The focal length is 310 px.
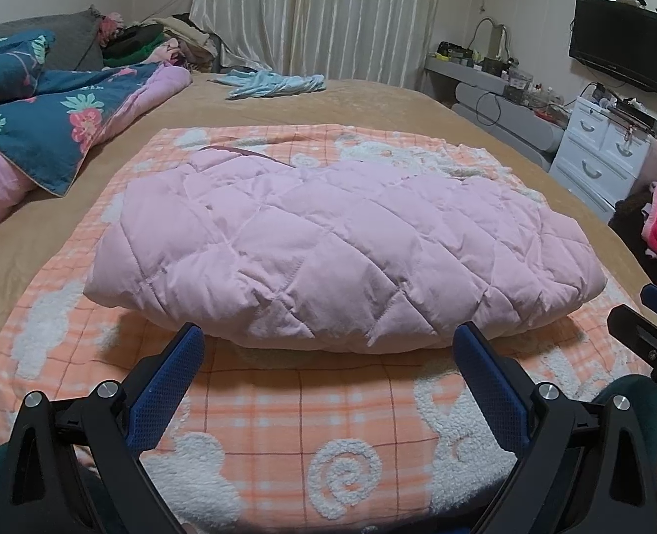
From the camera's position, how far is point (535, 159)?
1408 millimetres

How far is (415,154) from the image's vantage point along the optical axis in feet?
2.294

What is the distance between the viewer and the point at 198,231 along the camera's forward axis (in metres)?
0.236

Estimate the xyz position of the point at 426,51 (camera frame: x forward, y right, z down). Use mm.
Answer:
(2323, 966, -2078)

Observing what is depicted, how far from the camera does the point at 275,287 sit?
0.220m

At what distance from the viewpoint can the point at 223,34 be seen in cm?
197.5

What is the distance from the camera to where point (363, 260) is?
0.240 meters

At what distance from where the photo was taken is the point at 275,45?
7.038ft

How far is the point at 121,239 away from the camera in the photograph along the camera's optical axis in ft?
0.641

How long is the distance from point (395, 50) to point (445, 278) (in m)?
2.948

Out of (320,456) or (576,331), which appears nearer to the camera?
(320,456)

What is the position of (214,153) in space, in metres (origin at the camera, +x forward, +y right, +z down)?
(0.380, -0.157, -0.154)

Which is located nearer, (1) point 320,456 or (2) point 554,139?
(1) point 320,456

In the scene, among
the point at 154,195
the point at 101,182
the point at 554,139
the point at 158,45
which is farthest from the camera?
the point at 158,45

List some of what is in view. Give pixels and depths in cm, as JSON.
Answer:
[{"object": "tan-covered bed", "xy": [377, 100], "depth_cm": 119.3}, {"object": "pink diamond-quilted padded garment", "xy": [341, 244], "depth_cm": 24.6}]

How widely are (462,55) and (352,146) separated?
103.47 inches

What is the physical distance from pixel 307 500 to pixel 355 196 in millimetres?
284

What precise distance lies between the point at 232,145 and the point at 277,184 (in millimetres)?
403
